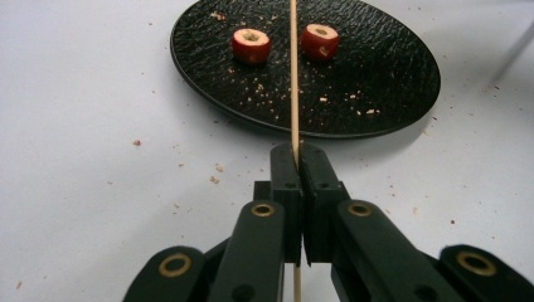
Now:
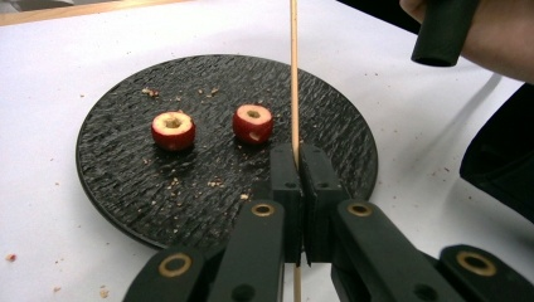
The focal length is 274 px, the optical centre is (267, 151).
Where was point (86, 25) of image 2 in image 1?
out of view
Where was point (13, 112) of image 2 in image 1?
[95, 37]
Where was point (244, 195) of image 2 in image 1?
[323, 98]
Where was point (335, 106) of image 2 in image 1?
[390, 30]
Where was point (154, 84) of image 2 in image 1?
[220, 10]
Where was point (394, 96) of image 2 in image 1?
[439, 27]
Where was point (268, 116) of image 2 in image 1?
[335, 33]
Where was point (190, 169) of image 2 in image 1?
[270, 78]
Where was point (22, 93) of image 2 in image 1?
[96, 21]
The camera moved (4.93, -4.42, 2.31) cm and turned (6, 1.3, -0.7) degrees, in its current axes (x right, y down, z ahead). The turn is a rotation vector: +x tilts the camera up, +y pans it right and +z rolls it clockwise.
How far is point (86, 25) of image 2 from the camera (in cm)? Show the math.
Match in image 1: out of view, so can't triangulate
Depth by eye ≈ 32.9 cm
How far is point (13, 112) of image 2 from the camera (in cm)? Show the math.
Match in image 1: (95, 37)
Lens distortion: small
Corrected for the turn = (95, 37) rotated by (-6, -1.3, 0.7) degrees = (94, 66)
Disparity in x = 94 - 13 = 81 px
Pixels from centre = 94 - 267 = -173 px
Depth = (focal length * move right - pixels from centre * move ahead) / disparity = (274 * 4.93 - (-173) * 2.31) / 81 = (1350.82 - (-399.63)) / 81 = 1750.45 / 81 = 21.6 cm
